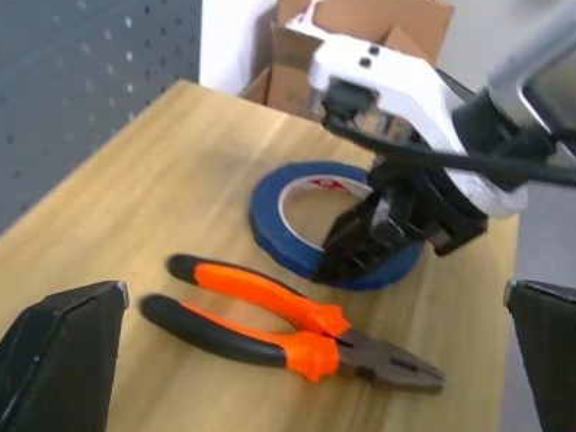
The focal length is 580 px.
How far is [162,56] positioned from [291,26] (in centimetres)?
60.8

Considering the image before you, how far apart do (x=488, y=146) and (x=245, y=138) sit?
23.0 cm

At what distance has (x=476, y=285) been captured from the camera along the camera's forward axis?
366 mm

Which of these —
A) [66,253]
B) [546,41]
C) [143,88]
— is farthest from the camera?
[143,88]

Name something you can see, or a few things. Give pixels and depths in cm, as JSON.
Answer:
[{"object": "pliers", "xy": [313, 355], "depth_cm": 28.2}]

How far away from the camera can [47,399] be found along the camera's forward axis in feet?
0.22

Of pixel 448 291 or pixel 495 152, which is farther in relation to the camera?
pixel 448 291

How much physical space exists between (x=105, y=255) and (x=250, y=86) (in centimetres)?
73.6

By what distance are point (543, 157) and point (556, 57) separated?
0.04 metres

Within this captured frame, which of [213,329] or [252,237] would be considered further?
[252,237]

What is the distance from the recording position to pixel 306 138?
46.2 centimetres

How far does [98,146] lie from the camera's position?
40.4cm

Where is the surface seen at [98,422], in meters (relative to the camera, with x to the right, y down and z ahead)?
(-0.029, 0.032, 0.085)

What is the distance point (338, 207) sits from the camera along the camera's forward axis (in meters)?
0.40

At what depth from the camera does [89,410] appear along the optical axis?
8.1 centimetres

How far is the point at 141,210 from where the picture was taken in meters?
0.37

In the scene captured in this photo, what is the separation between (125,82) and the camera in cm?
41.3

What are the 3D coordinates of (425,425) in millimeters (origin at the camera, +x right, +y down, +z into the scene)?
(68, 105, 281)
